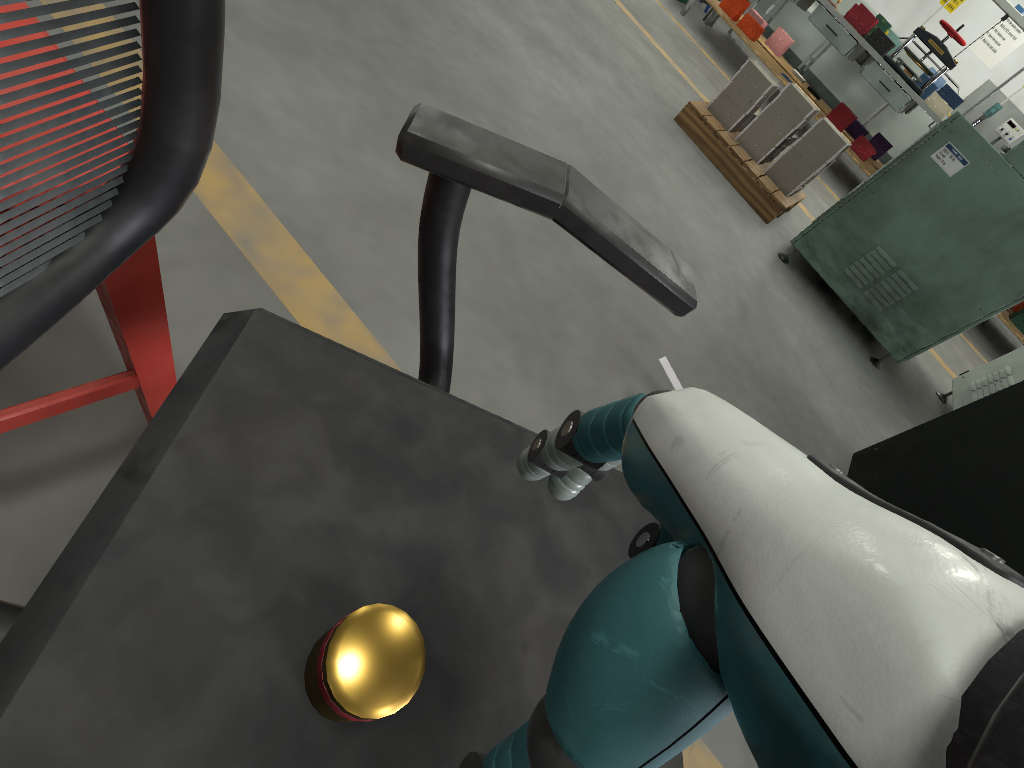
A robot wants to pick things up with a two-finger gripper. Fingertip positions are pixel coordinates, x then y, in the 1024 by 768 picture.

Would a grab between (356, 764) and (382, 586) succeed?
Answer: Yes

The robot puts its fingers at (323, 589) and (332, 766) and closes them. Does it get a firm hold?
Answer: Yes

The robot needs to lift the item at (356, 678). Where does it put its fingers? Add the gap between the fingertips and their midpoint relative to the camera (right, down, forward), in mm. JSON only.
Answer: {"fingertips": [[341, 596], [378, 740]], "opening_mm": 76, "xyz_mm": [-85, 156, 293]}

